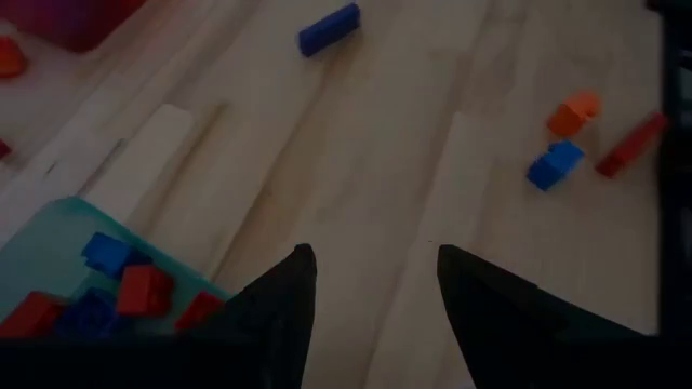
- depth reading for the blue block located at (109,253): 9.7 in
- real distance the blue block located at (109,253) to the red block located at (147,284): 1.5 in
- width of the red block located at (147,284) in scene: 1.3 in
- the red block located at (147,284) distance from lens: 9.4 in
